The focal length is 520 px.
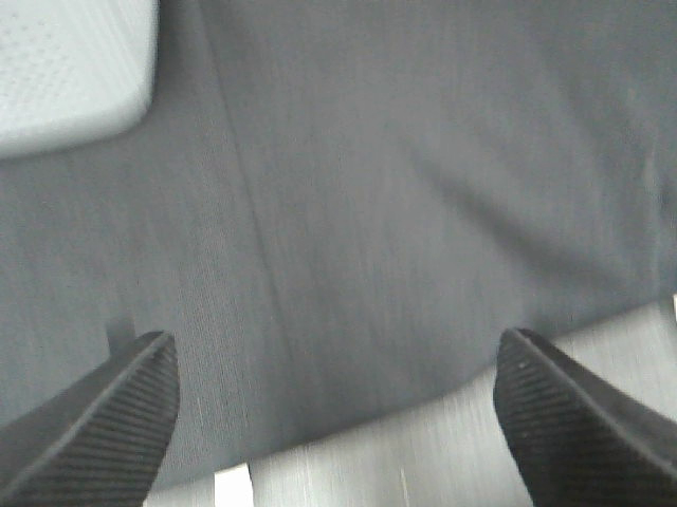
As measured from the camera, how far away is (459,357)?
34.0 cm

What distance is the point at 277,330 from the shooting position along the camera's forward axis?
0.348 meters

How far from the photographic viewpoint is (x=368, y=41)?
0.462 metres

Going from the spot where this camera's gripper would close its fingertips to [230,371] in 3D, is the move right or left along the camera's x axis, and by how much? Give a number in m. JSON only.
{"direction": "left", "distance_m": 0.068}

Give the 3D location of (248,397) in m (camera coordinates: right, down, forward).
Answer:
(-0.056, 0.105, 0.329)

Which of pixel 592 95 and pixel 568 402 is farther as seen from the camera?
pixel 592 95

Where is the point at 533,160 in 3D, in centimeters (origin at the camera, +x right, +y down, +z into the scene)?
(15.4, -5.5, 41.1)

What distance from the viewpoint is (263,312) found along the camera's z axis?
35.4 centimetres

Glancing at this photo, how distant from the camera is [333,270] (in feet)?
1.205

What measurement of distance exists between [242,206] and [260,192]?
0.017 m

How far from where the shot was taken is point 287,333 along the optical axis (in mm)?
347

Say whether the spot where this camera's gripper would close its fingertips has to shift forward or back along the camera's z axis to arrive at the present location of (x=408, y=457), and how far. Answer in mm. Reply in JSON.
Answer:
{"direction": "forward", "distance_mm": 193}

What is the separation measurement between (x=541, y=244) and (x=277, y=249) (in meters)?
0.189

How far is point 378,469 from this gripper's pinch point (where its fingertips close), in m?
0.221

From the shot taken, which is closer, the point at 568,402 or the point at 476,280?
the point at 568,402

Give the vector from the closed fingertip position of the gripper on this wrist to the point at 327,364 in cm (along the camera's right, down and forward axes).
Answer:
(-0.6, 5.5, 21.7)

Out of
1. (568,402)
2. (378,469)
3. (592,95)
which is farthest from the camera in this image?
(592,95)

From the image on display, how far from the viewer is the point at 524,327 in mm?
349

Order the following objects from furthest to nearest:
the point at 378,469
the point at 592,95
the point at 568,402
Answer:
1. the point at 592,95
2. the point at 378,469
3. the point at 568,402

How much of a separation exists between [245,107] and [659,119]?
33.6cm

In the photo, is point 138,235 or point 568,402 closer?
point 568,402

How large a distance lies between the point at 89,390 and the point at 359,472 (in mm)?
256

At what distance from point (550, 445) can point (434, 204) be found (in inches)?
11.94

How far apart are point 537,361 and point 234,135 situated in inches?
14.00

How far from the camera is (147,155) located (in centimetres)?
41.1

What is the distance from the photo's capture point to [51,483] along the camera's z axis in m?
0.069

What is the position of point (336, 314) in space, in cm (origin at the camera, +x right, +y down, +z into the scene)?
(0.0, 5.7, 35.3)
